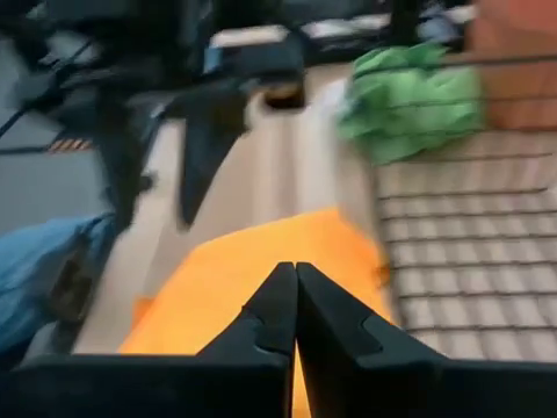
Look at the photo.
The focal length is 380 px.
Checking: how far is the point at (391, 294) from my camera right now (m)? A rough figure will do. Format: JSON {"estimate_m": 0.30}
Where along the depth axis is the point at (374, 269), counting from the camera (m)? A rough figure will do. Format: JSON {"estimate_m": 0.30}
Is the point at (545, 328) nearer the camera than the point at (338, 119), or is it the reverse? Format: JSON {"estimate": "point at (545, 328)"}
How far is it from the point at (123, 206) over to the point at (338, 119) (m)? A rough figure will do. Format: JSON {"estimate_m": 0.28}
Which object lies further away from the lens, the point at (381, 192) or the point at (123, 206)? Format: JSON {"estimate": "point at (381, 192)"}
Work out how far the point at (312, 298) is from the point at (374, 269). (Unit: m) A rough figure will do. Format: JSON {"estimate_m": 0.23}
